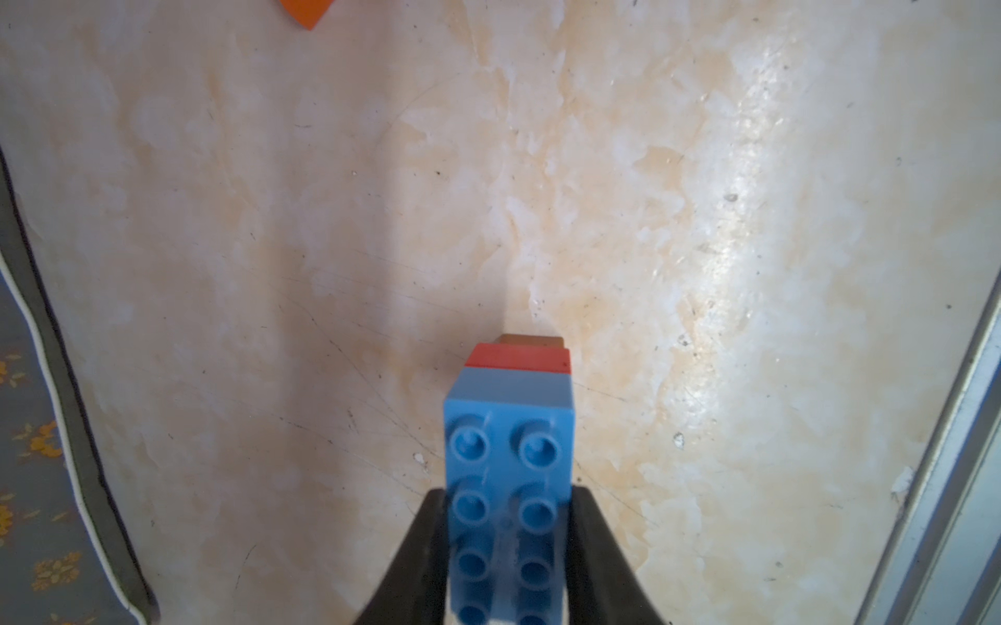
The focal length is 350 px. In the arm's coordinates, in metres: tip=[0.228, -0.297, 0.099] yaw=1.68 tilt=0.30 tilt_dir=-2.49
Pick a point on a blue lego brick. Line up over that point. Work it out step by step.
Blue lego brick: at (509, 411)
Spot straight below the gripper: (506, 508)
Gap right in the picture ≈ 0.002 m
Gap up in the picture ≈ 0.030 m
Picture right, in the arm's axes = (cos(yaw), sin(yaw)) = (cos(1.68), sin(1.68)) = (-0.109, 0.994)
Picture up, in the arm's axes = (-sin(yaw), cos(yaw)) = (-0.994, -0.109)
Move = gap right · picture right + gap up · picture up = 0.002 · (-0.109, 0.994) + 0.030 · (-0.994, -0.109) = (-0.030, -0.001) m
Goal = tip + move = (0.228, -0.297) + (-0.030, -0.001) = (0.198, -0.298) m
Distance to move = √((-0.030)² + (-0.001)²) = 0.030 m
Lined up already (within 0.02 m)? 0.030 ≥ 0.02, so no
